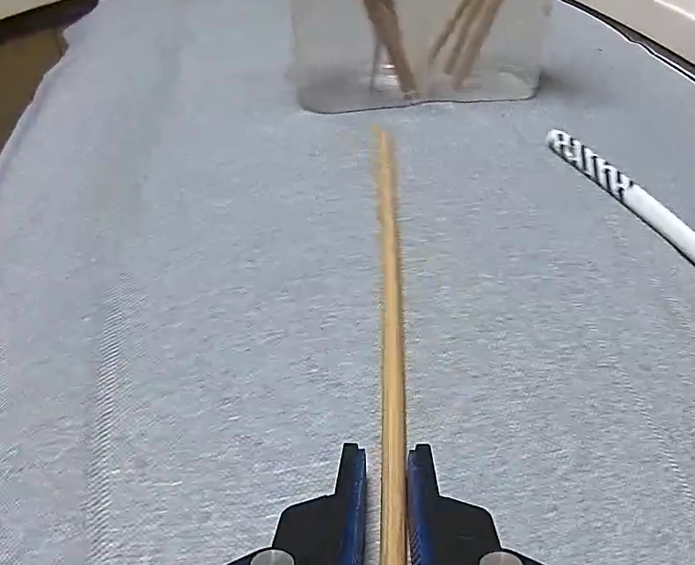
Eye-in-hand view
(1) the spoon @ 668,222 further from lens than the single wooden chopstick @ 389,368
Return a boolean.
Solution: true
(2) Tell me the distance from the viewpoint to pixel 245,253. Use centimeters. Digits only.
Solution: 19.1
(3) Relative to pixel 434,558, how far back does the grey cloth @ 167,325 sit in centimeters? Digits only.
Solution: 9.3
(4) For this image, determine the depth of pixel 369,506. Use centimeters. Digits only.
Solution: 12.0
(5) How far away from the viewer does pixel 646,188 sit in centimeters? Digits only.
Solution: 22.6
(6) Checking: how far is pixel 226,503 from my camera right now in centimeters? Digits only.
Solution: 12.1
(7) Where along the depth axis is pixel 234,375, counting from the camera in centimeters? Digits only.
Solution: 15.1
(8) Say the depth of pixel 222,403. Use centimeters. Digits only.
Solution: 14.4
